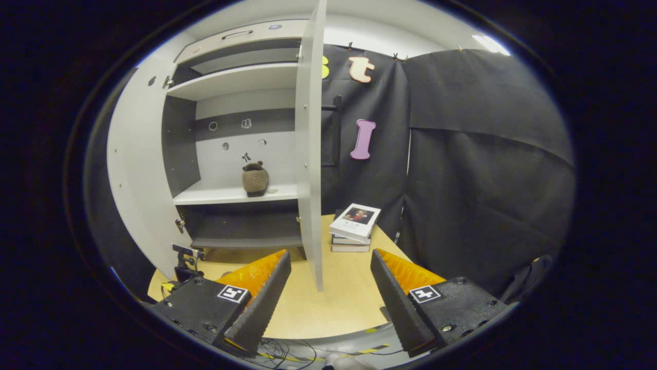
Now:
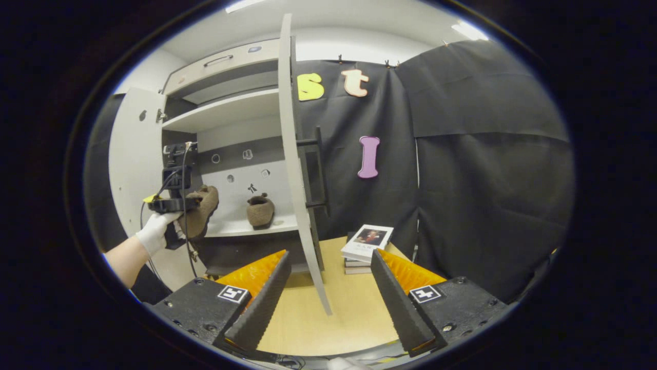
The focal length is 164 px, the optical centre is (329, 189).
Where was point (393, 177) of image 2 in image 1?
[384, 162]
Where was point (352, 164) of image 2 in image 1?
[346, 144]
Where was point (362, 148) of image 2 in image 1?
[358, 130]
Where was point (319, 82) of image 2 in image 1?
[325, 64]
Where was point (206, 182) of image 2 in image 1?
[200, 148]
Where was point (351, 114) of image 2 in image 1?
[351, 97]
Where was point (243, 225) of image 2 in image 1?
[236, 192]
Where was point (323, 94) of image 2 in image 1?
[327, 76]
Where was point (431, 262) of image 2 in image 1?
[411, 246]
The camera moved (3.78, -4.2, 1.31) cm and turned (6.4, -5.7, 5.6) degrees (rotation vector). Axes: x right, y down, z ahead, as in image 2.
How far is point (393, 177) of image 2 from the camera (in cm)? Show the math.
Match in image 1: (384, 162)
Lens distortion: small
Without the rotation = (384, 162) rotated by (-6.4, 5.7, -5.6) degrees = (400, 174)
Parallax in x = 400 − 393 = 7 px, too small to triangulate
Depth by eye ≈ 107.3 cm
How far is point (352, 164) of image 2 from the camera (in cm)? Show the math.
Match in image 1: (346, 144)
Lens distortion: too large to triangulate
Depth by eye ≈ 101.6 cm
